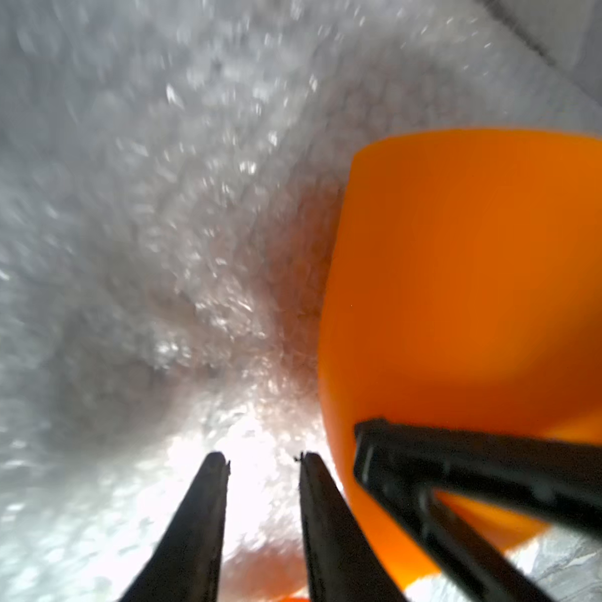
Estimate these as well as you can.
<question>Gripper-to-bubble wrap sheet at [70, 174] alignment offset, please. Tell me briefly.</question>
<answer>About 54 millimetres to the left and 73 millimetres up.</answer>
<question>how far in front of the tool tip is the bubble wrap sheet, along the approach
Answer in a sentence.</question>
<answer>That'd be 33 millimetres.</answer>
